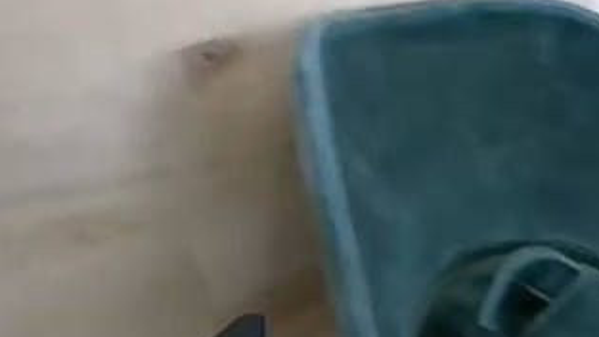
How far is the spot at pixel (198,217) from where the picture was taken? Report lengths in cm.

It's 15.4 cm away.

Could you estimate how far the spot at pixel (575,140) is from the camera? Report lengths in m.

I'd say 0.195 m.

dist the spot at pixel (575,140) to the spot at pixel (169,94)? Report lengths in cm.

Somewhere around 12.6 cm.

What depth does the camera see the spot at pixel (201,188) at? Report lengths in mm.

155 mm from the camera.

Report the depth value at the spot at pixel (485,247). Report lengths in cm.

Close to 18.6 cm.

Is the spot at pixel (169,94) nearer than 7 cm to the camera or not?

no

